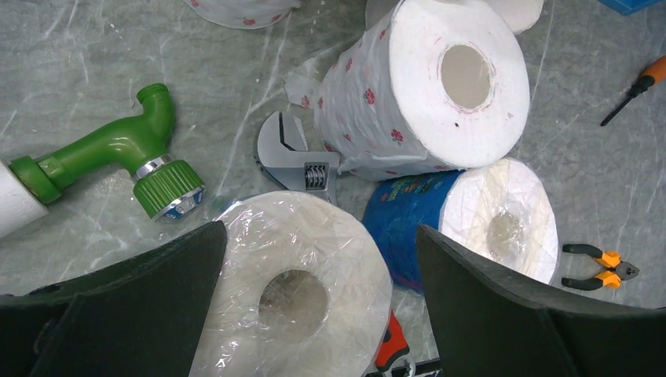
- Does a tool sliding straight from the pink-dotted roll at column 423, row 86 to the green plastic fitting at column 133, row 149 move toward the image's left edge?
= yes
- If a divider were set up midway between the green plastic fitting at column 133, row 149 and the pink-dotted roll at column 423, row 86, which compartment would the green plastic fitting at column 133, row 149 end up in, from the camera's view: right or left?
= left
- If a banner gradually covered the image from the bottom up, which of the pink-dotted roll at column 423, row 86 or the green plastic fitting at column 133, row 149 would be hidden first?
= the green plastic fitting
